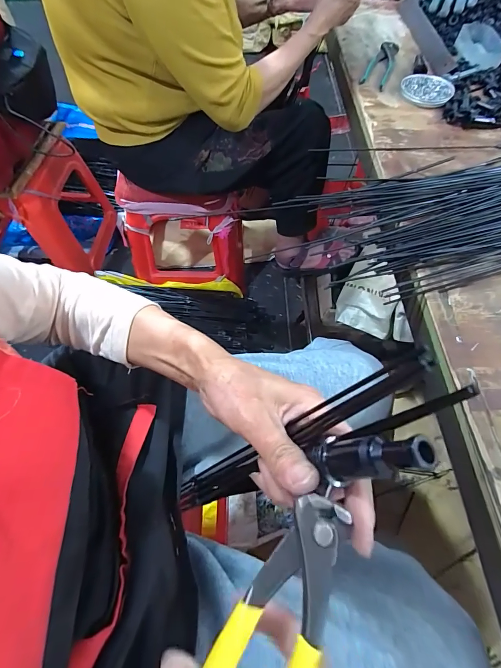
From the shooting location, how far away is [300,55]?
20.28 inches

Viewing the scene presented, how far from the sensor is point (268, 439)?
0.215m

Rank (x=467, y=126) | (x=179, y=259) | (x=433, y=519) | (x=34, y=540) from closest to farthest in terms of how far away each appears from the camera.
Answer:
1. (x=34, y=540)
2. (x=467, y=126)
3. (x=433, y=519)
4. (x=179, y=259)

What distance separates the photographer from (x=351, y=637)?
33.1cm

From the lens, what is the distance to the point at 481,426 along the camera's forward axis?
341 millimetres

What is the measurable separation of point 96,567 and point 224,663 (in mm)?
225

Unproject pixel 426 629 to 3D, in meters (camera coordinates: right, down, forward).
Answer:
(0.146, 0.239, 0.326)

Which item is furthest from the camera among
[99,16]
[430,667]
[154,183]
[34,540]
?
[154,183]

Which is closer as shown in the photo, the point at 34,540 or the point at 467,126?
the point at 34,540

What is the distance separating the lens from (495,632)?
865 mm

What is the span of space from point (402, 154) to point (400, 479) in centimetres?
84.7

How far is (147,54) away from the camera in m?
0.478

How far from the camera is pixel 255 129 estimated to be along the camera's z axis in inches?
25.51

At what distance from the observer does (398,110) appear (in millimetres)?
524

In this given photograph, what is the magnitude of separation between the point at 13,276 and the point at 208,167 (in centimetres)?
49.0

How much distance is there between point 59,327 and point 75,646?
0.270 m

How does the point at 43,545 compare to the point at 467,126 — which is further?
the point at 467,126

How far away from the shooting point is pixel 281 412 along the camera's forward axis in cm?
23.6

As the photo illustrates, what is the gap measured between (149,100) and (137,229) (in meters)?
0.383

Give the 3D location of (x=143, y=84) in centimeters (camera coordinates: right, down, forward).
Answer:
(-19.6, -46.2, 53.7)

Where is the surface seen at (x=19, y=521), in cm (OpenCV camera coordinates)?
(-13.0, 10.1, 20.1)

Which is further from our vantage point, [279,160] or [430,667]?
[279,160]

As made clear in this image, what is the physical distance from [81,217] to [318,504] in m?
1.401
